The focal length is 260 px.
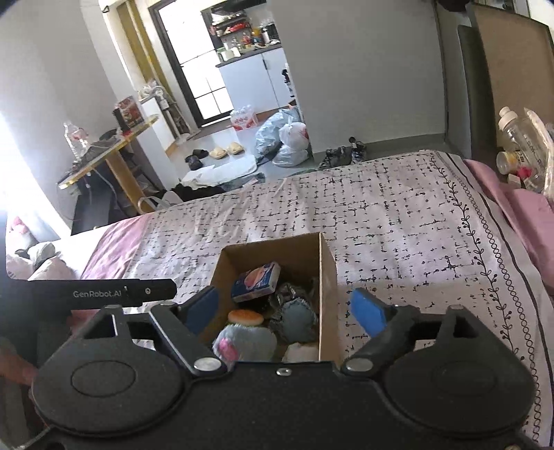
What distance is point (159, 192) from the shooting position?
1618mm

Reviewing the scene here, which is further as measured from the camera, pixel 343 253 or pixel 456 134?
pixel 456 134

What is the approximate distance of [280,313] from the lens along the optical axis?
1.105ft

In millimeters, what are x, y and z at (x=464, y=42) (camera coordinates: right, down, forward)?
(461, -475, 403)

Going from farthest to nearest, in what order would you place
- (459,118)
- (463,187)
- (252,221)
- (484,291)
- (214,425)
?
(459,118)
(252,221)
(463,187)
(484,291)
(214,425)

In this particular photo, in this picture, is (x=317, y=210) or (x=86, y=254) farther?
(x=86, y=254)

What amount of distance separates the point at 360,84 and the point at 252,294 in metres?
1.394

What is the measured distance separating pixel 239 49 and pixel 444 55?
2.019 metres

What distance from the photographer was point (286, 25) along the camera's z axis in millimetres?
1069

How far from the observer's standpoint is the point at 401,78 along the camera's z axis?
1.217 metres

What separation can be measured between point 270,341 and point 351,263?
211mm

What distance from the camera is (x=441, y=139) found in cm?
140.6

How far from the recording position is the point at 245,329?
267mm

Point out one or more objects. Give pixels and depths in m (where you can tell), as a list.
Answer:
- round grey-blue fuzzy plush [297,319]: 0.319 m
- open brown cardboard box [328,277]
- tan bun [246,317]: 0.334 m

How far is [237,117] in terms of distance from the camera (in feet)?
8.144

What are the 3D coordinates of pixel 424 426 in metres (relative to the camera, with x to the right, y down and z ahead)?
(0.027, 0.039, 0.033)

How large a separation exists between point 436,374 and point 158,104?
3415 mm

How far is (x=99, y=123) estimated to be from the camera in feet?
4.617
